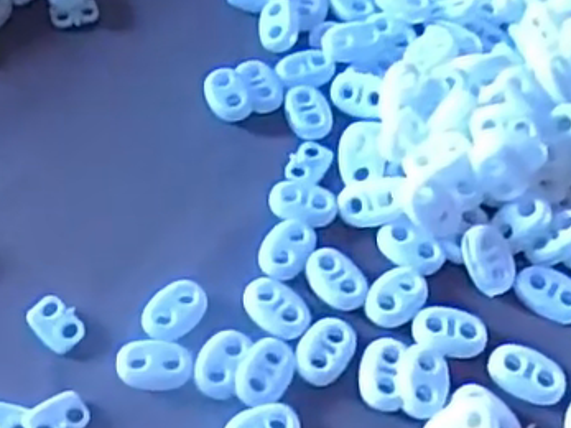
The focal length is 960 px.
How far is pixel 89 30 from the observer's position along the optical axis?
358 mm

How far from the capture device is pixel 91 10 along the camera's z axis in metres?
0.361

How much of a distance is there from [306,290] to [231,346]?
0.107 ft

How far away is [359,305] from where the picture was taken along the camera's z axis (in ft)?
0.993

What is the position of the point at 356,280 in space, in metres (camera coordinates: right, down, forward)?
(0.022, 0.021, 0.305)

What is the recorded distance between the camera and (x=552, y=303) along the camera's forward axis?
0.310 m

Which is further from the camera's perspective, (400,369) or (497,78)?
(497,78)

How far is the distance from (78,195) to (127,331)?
0.055 meters

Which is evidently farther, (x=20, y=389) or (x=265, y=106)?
(x=265, y=106)

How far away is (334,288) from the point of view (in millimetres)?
304

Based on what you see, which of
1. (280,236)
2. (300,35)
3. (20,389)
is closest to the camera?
(20,389)

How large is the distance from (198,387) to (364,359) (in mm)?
51

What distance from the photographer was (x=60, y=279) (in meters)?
0.299

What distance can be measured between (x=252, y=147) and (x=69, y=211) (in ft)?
0.225

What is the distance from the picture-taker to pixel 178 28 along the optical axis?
0.363 meters

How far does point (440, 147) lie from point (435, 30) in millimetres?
59

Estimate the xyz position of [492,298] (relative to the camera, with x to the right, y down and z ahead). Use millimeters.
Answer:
(65, 27, 311)

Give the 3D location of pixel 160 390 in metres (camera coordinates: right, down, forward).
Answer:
(-0.037, 0.052, 0.280)

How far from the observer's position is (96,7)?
14.27 inches

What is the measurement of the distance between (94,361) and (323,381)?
69 mm

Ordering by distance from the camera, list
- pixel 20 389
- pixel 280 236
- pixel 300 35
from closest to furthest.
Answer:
pixel 20 389 < pixel 280 236 < pixel 300 35

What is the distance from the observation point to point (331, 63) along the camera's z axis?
1.159ft
